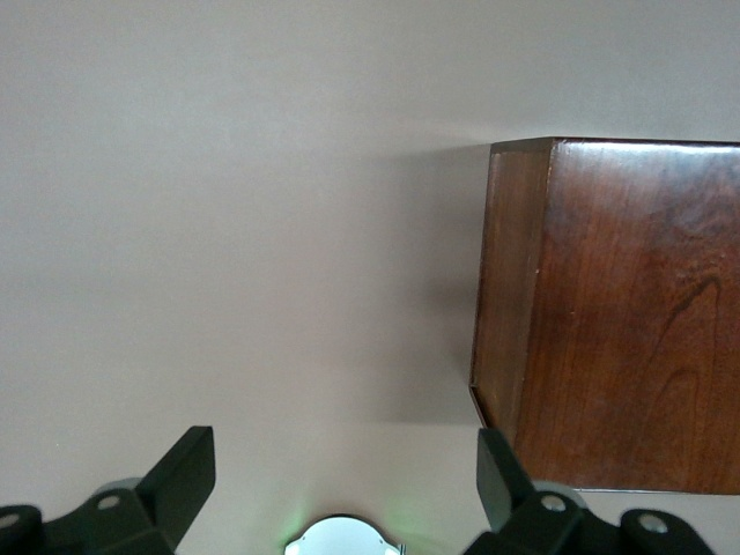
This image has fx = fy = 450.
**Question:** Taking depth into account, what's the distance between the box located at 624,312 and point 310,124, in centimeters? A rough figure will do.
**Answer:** Close to 42 cm.

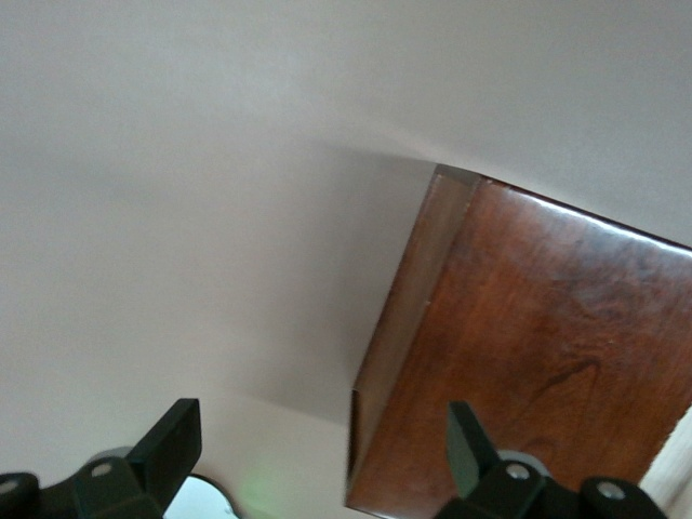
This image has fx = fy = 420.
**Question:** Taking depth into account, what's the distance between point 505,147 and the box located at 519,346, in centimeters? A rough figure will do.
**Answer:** Close to 27 cm.

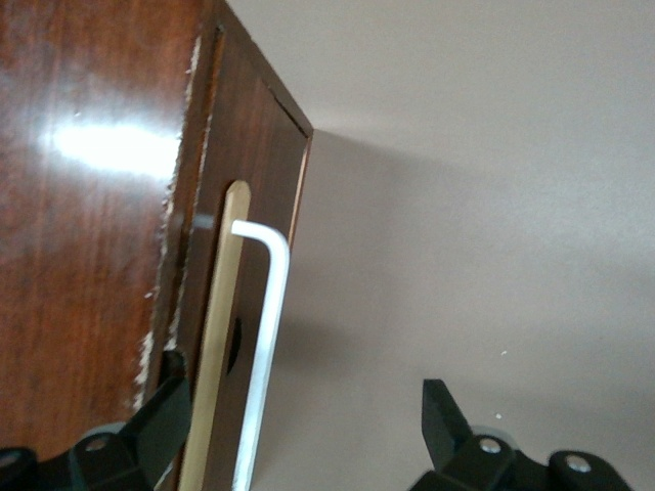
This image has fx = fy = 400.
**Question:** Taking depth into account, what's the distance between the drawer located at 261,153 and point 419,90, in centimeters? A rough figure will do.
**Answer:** Close to 18 cm.

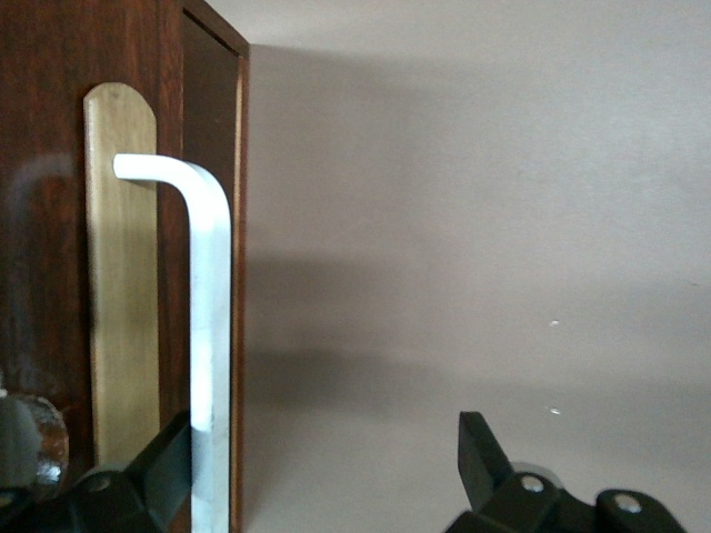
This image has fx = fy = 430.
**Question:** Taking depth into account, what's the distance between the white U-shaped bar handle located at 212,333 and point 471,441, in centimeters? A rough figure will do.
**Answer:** Close to 8 cm.

